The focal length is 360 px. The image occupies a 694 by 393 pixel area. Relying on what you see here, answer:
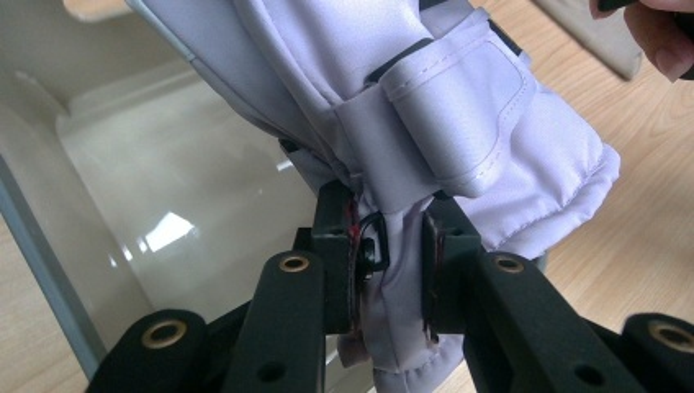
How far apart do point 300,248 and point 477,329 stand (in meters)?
0.042

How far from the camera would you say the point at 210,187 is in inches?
9.16

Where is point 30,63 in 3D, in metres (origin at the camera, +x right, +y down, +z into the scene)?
(-0.180, -0.076, 0.200)

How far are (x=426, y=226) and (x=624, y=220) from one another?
309 millimetres

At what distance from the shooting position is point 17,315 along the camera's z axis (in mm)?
186

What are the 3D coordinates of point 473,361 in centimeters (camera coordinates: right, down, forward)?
(2.7, 3.5, 7.4)

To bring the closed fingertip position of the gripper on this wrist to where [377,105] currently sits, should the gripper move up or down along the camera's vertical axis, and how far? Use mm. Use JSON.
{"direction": "up", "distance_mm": 27}

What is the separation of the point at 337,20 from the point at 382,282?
0.199 feet

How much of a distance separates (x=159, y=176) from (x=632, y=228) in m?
0.374

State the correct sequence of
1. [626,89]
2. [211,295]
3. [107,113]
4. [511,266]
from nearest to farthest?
[511,266] → [211,295] → [107,113] → [626,89]

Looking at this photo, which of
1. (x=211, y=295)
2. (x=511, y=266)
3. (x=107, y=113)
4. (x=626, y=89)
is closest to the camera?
(x=511, y=266)

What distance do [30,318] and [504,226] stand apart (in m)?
0.235

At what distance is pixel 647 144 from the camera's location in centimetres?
34.3

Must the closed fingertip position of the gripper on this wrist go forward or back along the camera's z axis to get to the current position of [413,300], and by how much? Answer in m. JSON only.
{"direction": "back", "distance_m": 0.026}

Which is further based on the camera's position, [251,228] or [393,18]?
[251,228]

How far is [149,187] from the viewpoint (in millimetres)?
226

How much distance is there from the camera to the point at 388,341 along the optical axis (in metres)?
0.090

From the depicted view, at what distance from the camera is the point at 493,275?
6.9 centimetres

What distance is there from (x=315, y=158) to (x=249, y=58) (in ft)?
0.095

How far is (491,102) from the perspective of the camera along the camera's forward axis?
0.080m

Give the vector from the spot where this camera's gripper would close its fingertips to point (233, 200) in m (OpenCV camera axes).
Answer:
(-0.084, -0.005, 0.119)

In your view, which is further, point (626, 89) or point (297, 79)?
point (626, 89)

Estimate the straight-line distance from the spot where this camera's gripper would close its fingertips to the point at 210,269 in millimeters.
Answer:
142

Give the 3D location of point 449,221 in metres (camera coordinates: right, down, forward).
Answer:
(0.023, 0.006, 0.081)

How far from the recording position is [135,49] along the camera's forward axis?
9.08 inches

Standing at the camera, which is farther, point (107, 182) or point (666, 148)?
point (666, 148)

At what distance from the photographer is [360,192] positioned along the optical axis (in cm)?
8.9
